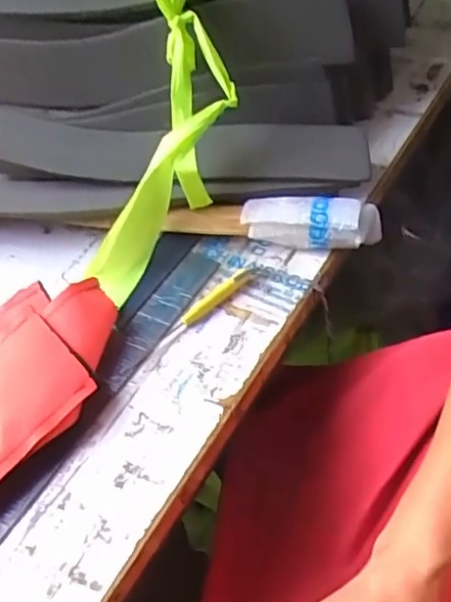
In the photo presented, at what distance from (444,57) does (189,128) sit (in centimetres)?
36.1

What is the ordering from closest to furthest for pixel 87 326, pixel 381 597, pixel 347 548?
pixel 381 597, pixel 347 548, pixel 87 326

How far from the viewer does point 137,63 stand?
23.83 inches

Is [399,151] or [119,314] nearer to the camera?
[119,314]

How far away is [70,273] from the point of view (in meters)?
0.563

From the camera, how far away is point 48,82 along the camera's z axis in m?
0.640

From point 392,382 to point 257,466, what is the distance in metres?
0.131

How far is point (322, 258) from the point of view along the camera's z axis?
0.516 m

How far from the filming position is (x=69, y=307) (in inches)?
18.83

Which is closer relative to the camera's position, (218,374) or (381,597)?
(381,597)

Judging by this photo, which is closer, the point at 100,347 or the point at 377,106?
the point at 100,347

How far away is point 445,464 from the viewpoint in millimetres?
297

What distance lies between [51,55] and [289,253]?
0.317 meters

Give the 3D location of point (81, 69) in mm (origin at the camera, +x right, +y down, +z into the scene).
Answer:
(-141, -226, 626)

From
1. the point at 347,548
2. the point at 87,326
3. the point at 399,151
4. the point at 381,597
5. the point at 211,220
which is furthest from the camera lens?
the point at 399,151

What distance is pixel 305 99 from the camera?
57.1 centimetres

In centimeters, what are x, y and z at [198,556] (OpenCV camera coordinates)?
(-4.5, 41.4, 88.5)

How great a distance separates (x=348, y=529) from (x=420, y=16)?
620 millimetres

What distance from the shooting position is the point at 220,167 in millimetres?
546

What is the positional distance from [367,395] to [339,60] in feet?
1.080

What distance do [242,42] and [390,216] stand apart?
356 millimetres

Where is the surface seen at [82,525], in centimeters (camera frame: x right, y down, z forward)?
(-9.9, 15.6, 38.8)

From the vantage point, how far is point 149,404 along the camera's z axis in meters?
0.443
